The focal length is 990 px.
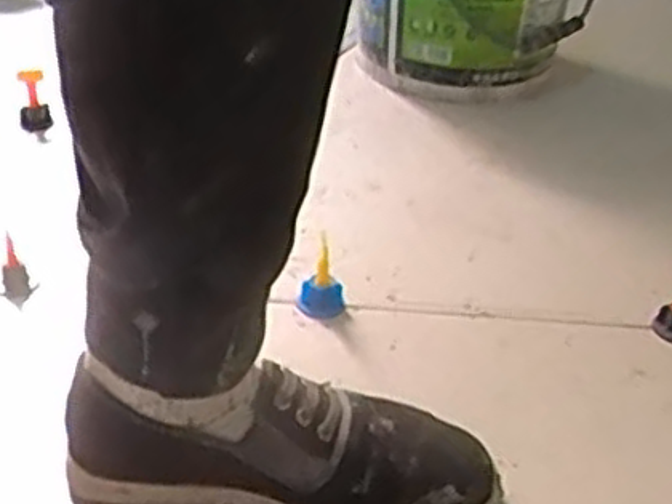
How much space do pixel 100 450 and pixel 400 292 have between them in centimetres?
27.2

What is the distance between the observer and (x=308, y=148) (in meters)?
0.42

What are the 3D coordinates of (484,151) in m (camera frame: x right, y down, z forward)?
(0.137, -0.093, 0.921)

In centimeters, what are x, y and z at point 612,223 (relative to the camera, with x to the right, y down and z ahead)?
(22.4, -2.3, 81.0)

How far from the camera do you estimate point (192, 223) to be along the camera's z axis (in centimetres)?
40.7

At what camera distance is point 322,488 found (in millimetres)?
510

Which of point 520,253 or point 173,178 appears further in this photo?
point 520,253

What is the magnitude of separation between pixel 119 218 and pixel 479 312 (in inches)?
14.28

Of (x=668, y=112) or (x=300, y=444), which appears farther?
(x=668, y=112)

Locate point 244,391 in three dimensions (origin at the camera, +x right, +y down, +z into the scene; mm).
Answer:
(-48, 72, 510)

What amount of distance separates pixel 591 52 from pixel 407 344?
61.5cm

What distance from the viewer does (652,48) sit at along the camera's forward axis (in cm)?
112.8

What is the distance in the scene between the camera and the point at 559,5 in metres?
0.97

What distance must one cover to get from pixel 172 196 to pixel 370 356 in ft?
1.01

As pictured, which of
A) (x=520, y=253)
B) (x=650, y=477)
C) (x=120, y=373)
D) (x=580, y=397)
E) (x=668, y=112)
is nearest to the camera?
(x=120, y=373)

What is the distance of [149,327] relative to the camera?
47.4 centimetres

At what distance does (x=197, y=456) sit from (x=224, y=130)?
0.22 meters

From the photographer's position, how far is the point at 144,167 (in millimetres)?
381

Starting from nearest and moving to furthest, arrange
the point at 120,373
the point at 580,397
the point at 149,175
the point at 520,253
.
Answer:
1. the point at 149,175
2. the point at 120,373
3. the point at 580,397
4. the point at 520,253

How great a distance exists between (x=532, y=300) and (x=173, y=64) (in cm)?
44.1

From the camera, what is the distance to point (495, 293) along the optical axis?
0.73 metres

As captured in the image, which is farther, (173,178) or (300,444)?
(300,444)

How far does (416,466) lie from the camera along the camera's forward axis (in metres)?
0.53
